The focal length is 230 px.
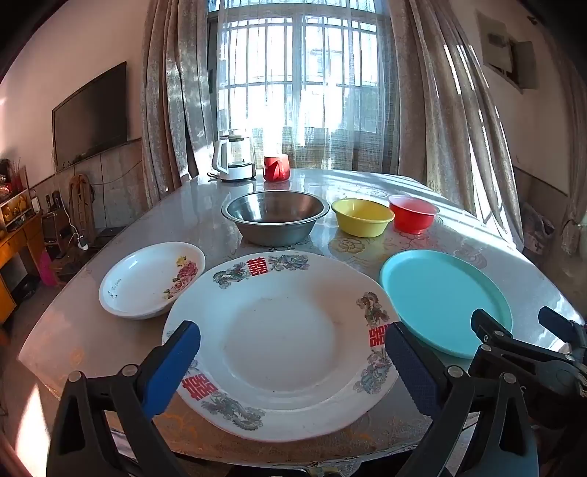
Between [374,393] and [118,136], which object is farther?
[118,136]

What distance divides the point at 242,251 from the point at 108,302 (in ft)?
0.691

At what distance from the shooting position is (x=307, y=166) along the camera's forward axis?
1.194 meters

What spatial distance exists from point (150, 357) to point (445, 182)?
1219 mm

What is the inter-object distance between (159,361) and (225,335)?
128 mm

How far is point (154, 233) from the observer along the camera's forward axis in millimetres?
401

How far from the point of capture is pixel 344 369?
159 mm

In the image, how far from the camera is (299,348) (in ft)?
0.606

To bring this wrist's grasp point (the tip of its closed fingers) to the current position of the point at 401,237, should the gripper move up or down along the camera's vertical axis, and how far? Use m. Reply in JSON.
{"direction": "up", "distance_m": 0.070}

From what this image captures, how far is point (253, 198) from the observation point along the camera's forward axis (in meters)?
0.413

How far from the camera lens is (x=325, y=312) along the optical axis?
220mm

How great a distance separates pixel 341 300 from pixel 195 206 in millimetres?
467

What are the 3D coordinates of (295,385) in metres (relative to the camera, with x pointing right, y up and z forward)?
(0.002, -0.100, 0.154)

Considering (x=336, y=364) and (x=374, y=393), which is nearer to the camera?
(x=374, y=393)

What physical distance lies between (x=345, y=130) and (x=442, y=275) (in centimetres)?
109.8

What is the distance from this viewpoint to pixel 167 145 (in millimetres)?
1024

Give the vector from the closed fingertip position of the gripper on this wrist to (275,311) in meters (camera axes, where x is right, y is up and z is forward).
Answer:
(-0.016, -0.021, 0.092)

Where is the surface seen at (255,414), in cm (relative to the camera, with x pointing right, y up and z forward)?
(-2.3, -9.9, 11.5)

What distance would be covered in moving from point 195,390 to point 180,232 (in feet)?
1.136

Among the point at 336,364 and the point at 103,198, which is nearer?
the point at 336,364

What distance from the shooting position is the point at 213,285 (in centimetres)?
22.0

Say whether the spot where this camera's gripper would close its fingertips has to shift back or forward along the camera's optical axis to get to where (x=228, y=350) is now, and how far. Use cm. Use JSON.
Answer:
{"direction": "forward", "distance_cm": 4.9}

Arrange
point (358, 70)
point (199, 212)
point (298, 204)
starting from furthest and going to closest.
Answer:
point (358, 70), point (199, 212), point (298, 204)

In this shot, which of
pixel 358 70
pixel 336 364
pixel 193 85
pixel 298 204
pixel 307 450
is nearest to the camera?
pixel 307 450

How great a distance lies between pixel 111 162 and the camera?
1.120m

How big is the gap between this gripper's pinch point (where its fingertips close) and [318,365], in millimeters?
71

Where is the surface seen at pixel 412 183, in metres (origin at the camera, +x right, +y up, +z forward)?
(0.518, 0.312, 0.831)
